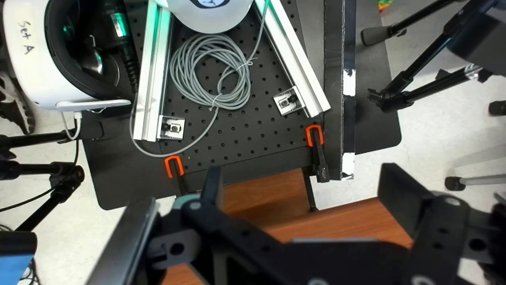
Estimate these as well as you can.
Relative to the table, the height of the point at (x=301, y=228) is 1.9 inches.
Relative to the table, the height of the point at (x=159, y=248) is 18.2 inches.
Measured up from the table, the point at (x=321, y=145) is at 1.2 inches.
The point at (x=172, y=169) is 0.6 inches above the table.
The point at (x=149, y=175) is 0.0 inches above the table.
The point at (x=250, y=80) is 0.0 inches above the table.
